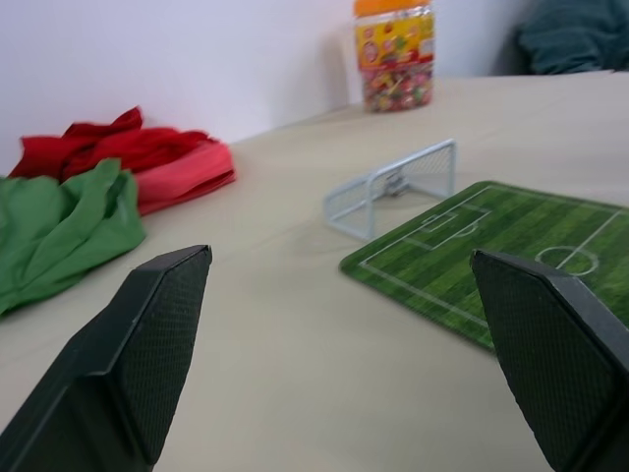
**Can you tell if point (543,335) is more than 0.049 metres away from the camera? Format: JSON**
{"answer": true}

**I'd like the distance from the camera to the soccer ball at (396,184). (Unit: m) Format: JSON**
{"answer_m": 0.387}

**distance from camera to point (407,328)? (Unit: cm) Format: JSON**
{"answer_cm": 21.9}

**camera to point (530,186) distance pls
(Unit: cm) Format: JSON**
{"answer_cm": 35.3}

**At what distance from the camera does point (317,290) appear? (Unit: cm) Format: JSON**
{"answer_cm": 27.0}

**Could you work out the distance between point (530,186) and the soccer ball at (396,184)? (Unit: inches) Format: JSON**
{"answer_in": 4.8}

